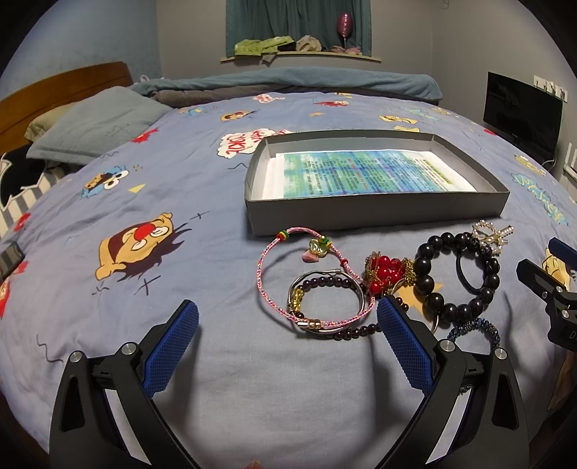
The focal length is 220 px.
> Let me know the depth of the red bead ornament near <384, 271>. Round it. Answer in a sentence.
The red bead ornament near <384, 271> sits about 14 centimetres away.
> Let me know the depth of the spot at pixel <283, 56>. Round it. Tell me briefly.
Approximately 163 centimetres.
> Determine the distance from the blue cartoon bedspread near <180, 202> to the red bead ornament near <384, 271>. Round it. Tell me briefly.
About 23 centimetres, straight-line.
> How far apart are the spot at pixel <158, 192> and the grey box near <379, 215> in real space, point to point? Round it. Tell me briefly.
Somewhere around 28 centimetres.
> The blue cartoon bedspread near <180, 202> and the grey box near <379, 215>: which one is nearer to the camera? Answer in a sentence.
It's the grey box.
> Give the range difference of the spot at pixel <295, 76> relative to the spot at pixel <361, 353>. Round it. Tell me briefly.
Just about 82 centimetres.
